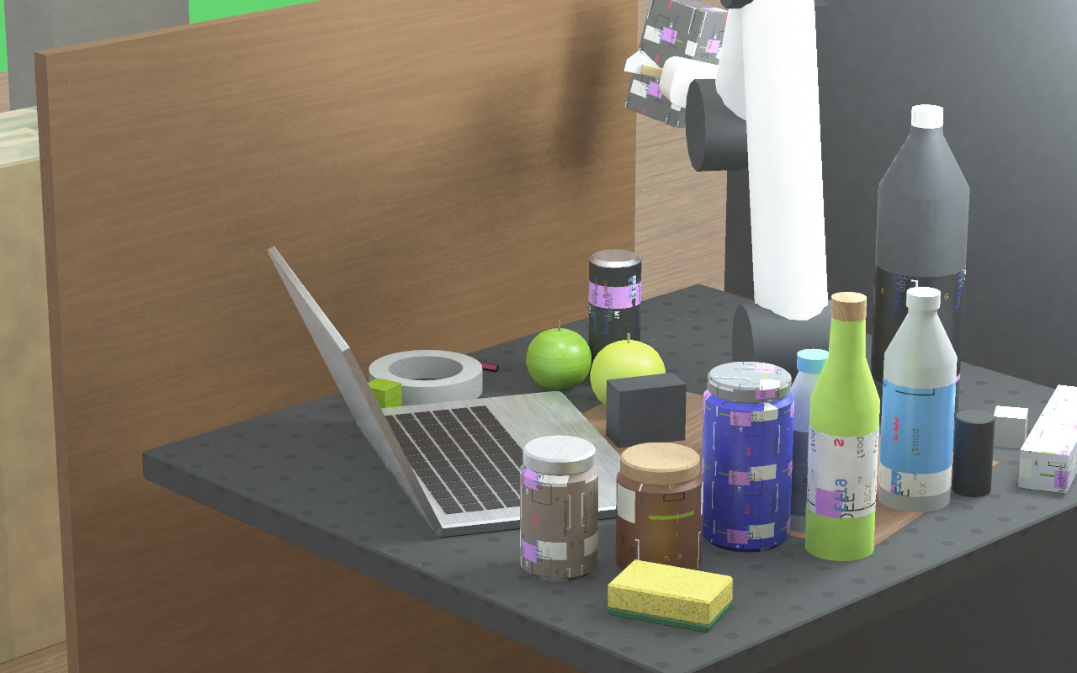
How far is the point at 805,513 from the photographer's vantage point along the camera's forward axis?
2.51 m

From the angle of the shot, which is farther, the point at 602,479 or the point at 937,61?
the point at 937,61

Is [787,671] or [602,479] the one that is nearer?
[602,479]

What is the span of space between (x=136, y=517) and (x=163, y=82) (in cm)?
44.7

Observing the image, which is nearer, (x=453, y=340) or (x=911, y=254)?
(x=911, y=254)

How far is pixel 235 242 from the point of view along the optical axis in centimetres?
287.4

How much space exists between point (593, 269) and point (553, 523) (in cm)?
51.7

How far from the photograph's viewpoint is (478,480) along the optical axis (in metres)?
2.60

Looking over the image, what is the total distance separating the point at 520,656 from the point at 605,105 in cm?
65.7

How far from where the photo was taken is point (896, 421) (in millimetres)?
2542

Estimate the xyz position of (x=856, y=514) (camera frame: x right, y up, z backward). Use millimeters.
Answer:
(275, -154, -2441)

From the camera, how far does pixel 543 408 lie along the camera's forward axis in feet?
9.14

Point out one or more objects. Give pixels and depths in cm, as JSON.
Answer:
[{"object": "jar", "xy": [559, 508], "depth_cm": 238.2}, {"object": "laptop", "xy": [453, 438], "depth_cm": 270.4}]

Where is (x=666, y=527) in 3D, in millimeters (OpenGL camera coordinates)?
(109, -161, -2389)

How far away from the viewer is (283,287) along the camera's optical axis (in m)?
2.93

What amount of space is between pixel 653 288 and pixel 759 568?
319.2 centimetres

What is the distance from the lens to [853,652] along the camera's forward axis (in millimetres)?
3249

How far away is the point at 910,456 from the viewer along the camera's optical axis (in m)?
2.54
